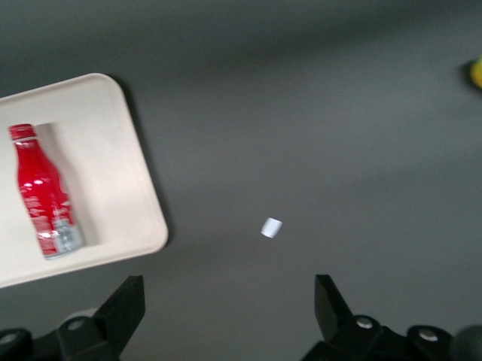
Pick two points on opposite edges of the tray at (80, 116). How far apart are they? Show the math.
Actual size ≈ 27.3 cm
Edge pixels: (44, 86), (85, 267)
Size in pixels = √((85 − 44)² + (267 − 86)²) = 186 px
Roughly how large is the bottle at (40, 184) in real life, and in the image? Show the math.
Actual size ≈ 18.6 cm
Edge pixels: (18, 125), (66, 253)
Size in pixels = √((66 − 18)² + (253 − 125)²) = 137 px
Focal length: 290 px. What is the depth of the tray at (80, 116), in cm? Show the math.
Distance = focal length × actual size / size in pixels = 290 × 27.3 / 186 = 42.6 cm
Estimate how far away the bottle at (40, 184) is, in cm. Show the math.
Distance = focal length × actual size / size in pixels = 290 × 18.6 / 137 = 39.4 cm
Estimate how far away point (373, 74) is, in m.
0.399
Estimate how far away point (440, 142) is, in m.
0.417
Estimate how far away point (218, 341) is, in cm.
48.0
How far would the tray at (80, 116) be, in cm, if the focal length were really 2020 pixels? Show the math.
Distance = focal length × actual size / size in pixels = 2020 × 27.3 / 186 = 296.5 cm
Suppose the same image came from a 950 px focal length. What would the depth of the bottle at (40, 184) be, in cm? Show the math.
Distance = focal length × actual size / size in pixels = 950 × 18.6 / 137 = 129.0 cm
